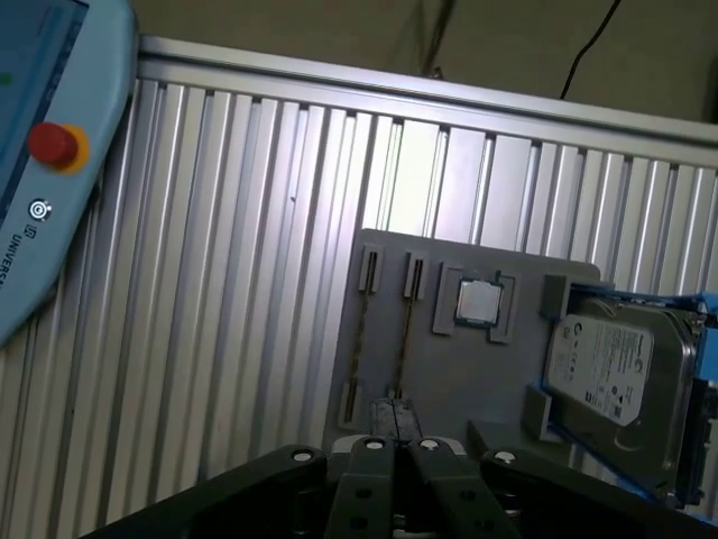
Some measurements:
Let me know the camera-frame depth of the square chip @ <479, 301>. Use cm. 35.4 centimeters.
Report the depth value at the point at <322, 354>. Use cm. 37.2 centimeters.
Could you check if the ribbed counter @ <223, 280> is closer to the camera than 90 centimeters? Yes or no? Yes.
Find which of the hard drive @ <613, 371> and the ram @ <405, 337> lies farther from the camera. The ram.
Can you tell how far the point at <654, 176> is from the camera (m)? 0.371 meters.
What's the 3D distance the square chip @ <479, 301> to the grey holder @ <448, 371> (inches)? 2.5 inches.
